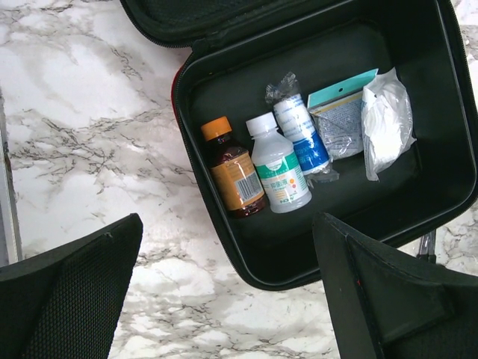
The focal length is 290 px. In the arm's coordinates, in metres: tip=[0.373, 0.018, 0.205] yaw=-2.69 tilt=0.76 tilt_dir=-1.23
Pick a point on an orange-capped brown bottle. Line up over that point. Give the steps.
Orange-capped brown bottle: pixel (233, 170)
Spot straight below the gripper: (218, 189)
Offset right in the picture ≈ 0.016 m
Offset up in the picture ≈ 0.015 m
Picture right, in the arm's axes = (cos(yaw), sin(yaw)) = (cos(-2.69), sin(-2.69)) = (-0.900, -0.436)
Picture up, in the arm's axes = (-sin(yaw), cos(yaw)) = (0.436, -0.900)
Move = offset right × picture right + offset up × picture up = 0.016 × (-0.900, -0.436) + 0.015 × (0.436, -0.900) = (-0.008, -0.020) m
New position = tip + move = (0.373, 0.018) + (-0.008, -0.020) = (0.365, -0.002) m
Distance to move = √((-0.008)² + (-0.020)²) = 0.022 m
Already lined up (within 0.02 m)? 0.022 ≥ 0.02, so no
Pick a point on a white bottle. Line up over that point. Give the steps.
White bottle: pixel (274, 158)
Spot straight below the gripper: (218, 189)
Offset right in the picture ≈ 0.057 m
Offset up in the picture ≈ 0.025 m
Picture right, in the arm's axes = (cos(yaw), sin(yaw)) = (cos(-2.69), sin(-2.69)) = (-0.900, -0.436)
Picture up, in the arm's axes = (-sin(yaw), cos(yaw)) = (0.436, -0.900)
Move = offset right × picture right + offset up × picture up = 0.057 × (-0.900, -0.436) + 0.025 × (0.436, -0.900) = (-0.040, -0.047) m
New position = tip + move = (0.373, 0.018) + (-0.040, -0.047) = (0.333, -0.029) m
Distance to move = √((-0.040)² + (-0.047)²) = 0.062 m
Already lined up (within 0.02 m)? 0.062 ≥ 0.02, so no
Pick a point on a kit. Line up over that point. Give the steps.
Kit: pixel (246, 43)
Spot straight below the gripper: (218, 189)
Offset right in the picture ≈ 0.025 m
Offset up in the picture ≈ 0.123 m
Picture right, in the arm's axes = (cos(yaw), sin(yaw)) = (cos(-2.69), sin(-2.69)) = (-0.900, -0.436)
Picture up, in the arm's axes = (-sin(yaw), cos(yaw)) = (0.436, -0.900)
Move = offset right × picture right + offset up × picture up = 0.025 × (-0.900, -0.436) + 0.123 × (0.436, -0.900) = (0.031, -0.122) m
New position = tip + move = (0.373, 0.018) + (0.031, -0.122) = (0.404, -0.104) m
Distance to move = √(0.031² + (-0.122)²) = 0.126 m
Already lined up (within 0.02 m)? 0.126 ≥ 0.02, so no
